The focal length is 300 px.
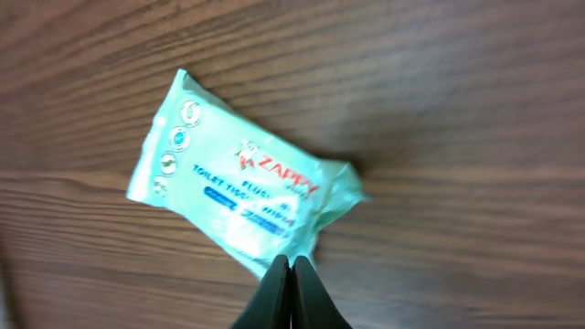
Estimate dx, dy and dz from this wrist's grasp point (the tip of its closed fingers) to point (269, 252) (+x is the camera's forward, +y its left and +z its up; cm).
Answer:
(5.5, 1.0, -1.0)

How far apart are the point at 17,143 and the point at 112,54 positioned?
0.114m

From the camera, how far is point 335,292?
17.2 cm

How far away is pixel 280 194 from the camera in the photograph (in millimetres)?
146

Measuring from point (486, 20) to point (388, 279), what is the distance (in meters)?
0.139

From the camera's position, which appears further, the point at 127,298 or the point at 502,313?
the point at 127,298

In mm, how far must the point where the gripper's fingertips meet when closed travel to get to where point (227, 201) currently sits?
67

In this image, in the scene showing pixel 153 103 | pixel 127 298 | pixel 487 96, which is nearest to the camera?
pixel 487 96

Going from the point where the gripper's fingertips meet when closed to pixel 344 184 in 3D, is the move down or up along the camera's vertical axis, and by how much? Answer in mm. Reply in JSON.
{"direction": "up", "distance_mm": 25}

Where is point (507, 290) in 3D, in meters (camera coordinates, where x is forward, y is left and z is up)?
(0.148, -0.110, -0.064)

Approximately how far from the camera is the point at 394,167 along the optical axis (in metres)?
0.157

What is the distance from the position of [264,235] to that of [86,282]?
0.170 metres

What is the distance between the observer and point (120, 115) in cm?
20.0

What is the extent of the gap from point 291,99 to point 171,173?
0.078m

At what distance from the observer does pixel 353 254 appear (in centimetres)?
16.7

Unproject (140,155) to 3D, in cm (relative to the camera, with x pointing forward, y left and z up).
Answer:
(19.9, 10.1, 0.5)

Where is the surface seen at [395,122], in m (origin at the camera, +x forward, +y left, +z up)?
(0.154, -0.055, 0.021)

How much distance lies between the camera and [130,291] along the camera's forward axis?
21.3cm

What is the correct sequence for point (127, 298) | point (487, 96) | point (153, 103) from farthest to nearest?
point (127, 298) > point (153, 103) > point (487, 96)

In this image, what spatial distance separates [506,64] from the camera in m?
0.138

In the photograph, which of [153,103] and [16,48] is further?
[16,48]

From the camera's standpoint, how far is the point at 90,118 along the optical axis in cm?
20.8

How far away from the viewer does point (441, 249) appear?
0.154 m

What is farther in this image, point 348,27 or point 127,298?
point 127,298

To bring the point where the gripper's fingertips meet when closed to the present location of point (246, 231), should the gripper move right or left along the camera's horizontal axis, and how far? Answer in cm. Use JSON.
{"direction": "left", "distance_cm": 2.2}

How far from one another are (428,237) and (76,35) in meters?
0.260

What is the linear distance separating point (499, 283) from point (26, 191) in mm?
326
